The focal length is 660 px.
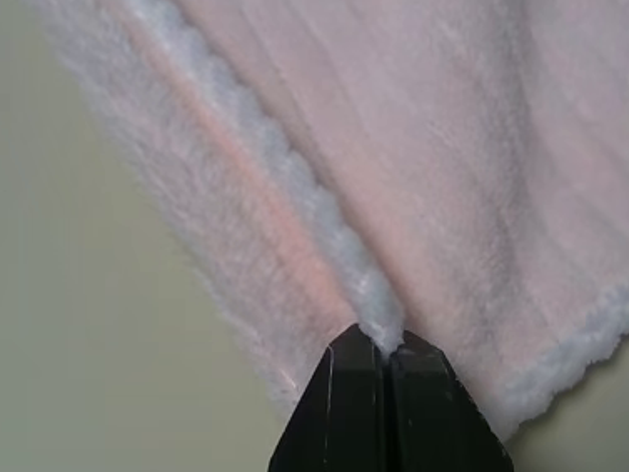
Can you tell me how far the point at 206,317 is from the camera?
14.9cm

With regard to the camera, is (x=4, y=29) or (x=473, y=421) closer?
(x=473, y=421)

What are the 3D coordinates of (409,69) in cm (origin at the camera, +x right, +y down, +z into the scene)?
(2.2, -3.8, 15.3)

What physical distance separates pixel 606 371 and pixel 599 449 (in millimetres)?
16

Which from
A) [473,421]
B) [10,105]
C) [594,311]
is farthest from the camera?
[10,105]

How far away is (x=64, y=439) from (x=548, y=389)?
0.104 m

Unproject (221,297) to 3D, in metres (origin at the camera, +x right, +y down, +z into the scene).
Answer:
(-0.020, 0.014, 0.143)

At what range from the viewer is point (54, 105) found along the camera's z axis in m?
0.175

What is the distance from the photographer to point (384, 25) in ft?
0.522

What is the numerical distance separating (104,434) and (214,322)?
3.5 centimetres

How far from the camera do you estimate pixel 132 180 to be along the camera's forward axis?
0.539 feet

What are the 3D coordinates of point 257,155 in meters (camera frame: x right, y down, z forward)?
(-0.012, -0.017, 0.145)

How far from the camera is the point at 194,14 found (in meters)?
0.164

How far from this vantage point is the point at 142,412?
0.143 m

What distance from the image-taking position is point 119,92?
0.161 m

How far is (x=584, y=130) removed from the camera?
147 millimetres

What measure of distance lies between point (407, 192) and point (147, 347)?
6.8 centimetres

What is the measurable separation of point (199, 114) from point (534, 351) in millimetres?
89

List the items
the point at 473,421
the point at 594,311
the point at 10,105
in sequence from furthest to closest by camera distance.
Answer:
the point at 10,105, the point at 594,311, the point at 473,421

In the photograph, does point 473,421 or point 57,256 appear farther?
point 57,256

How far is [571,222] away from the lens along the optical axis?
0.456 ft

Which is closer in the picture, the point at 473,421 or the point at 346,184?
the point at 473,421

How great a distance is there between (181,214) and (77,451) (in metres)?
0.058
